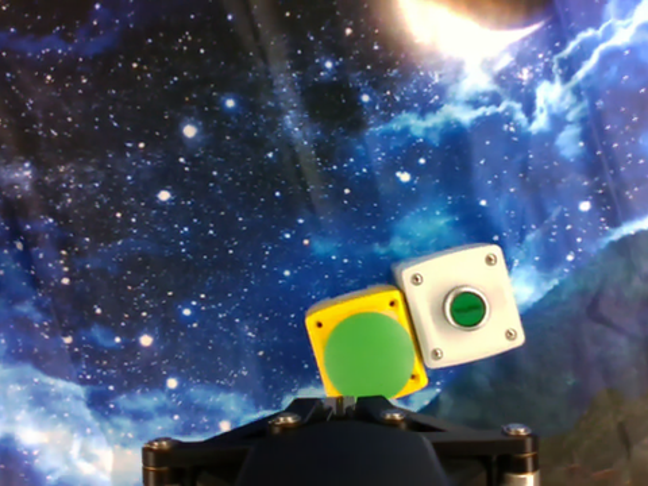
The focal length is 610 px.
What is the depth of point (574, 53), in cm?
48.0
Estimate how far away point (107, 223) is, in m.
0.47
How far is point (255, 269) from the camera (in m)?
0.48
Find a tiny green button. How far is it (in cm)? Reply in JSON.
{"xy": [469, 304], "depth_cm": 40.1}
